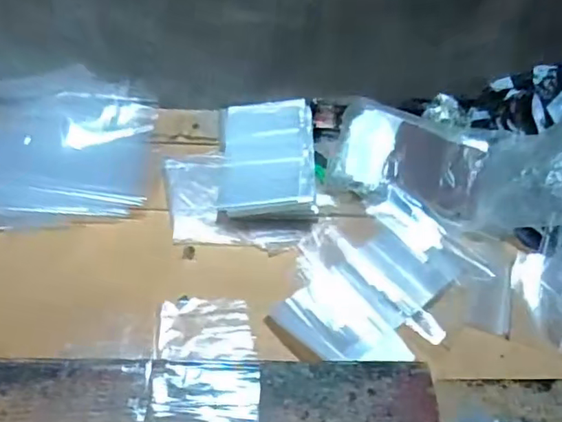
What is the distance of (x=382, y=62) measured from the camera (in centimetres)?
75.1

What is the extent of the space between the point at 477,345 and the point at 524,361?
0.158ft

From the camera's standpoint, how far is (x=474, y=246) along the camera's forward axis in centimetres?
65.9

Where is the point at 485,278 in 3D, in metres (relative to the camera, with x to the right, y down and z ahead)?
(0.233, 0.077, 0.629)

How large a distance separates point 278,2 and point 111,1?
0.21m

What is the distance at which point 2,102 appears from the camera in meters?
0.76

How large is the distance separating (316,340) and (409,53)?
1.332 feet

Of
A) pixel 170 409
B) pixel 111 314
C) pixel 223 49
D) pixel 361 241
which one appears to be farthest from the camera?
pixel 223 49

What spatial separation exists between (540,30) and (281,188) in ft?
1.26

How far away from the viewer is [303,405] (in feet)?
1.63

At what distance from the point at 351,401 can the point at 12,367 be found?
31.4 cm

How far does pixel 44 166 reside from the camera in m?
0.71

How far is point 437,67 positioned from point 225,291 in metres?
0.42

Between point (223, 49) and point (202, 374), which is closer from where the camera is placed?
point (202, 374)

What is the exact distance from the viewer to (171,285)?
0.62 metres

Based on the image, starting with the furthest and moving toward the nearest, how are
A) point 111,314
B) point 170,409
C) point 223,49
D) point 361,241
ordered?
point 223,49, point 361,241, point 111,314, point 170,409

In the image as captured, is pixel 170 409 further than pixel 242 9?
No

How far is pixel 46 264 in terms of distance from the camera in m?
0.61

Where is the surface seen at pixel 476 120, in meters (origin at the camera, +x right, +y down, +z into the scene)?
(0.267, -0.123, 0.754)

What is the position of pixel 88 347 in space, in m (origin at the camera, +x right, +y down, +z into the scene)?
(-0.206, 0.146, 0.579)

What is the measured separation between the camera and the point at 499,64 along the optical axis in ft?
2.39

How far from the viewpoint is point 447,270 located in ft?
2.10

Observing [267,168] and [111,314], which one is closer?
[111,314]
